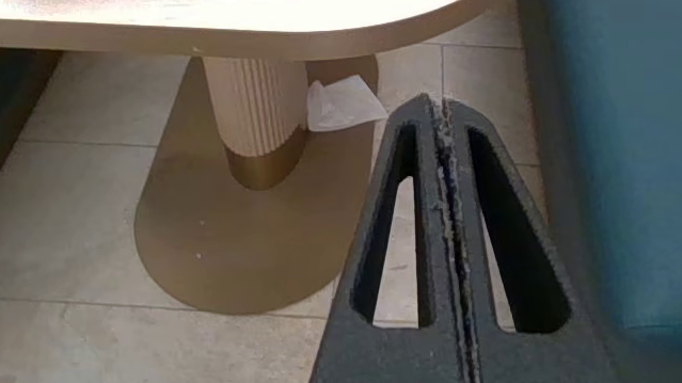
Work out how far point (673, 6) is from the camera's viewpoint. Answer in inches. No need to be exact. Point (673, 6) sits about 31 in away.
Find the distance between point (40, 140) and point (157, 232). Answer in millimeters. Roughly 313 mm.
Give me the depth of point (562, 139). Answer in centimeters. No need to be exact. Looks like 79 cm.
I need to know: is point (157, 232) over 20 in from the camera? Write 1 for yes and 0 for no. 1
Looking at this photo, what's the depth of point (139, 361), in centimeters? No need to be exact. 99 cm from the camera.
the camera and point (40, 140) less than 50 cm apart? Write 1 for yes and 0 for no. 0
